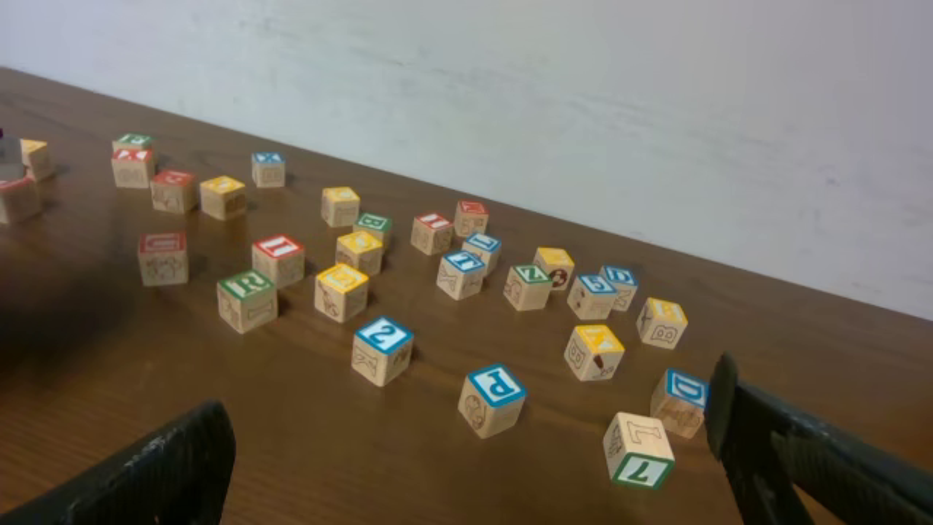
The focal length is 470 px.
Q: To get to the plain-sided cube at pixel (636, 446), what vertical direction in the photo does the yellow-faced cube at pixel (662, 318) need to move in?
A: down
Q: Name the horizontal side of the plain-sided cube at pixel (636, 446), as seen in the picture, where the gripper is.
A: left
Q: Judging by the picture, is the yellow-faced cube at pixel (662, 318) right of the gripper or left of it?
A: right
